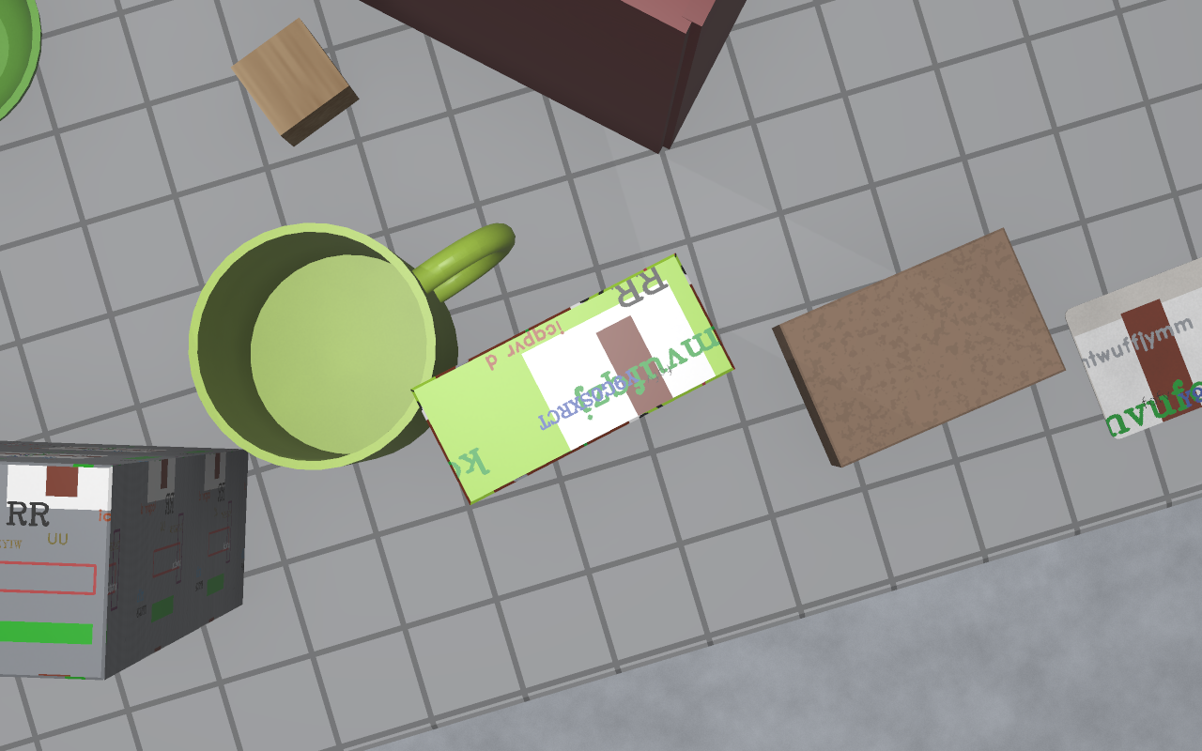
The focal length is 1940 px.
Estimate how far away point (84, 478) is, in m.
0.541
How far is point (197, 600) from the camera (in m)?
0.664
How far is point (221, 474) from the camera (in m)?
0.697
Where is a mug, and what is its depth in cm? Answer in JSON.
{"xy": [329, 341], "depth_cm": 74.8}
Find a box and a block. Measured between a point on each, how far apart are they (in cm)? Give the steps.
Box: at (573, 378), depth ≈ 55.9 cm
Block: at (295, 83), depth ≈ 72.2 cm
Offset across the image ≈ 15.2 cm
Depth offset = 72.2 − 55.9 = 16.3 cm
Distance = √(offset across the image² + depth offset²) = √(15.2² + 16.3²) = 22.3 cm
